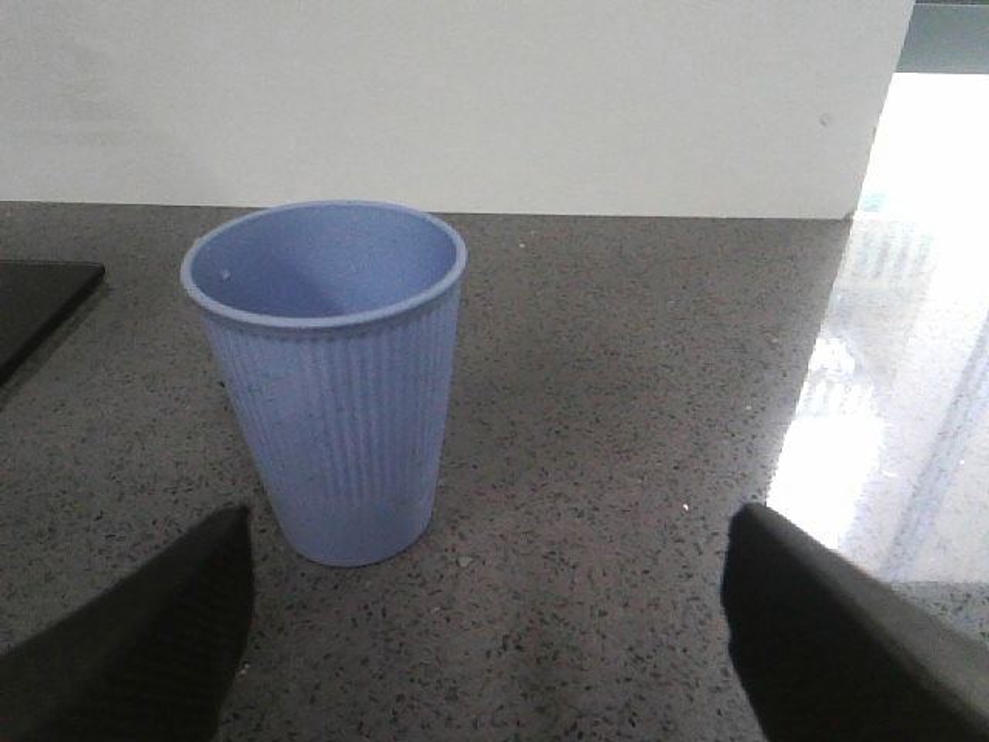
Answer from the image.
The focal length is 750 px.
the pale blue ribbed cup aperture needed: 7.0cm
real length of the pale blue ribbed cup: 12.0cm
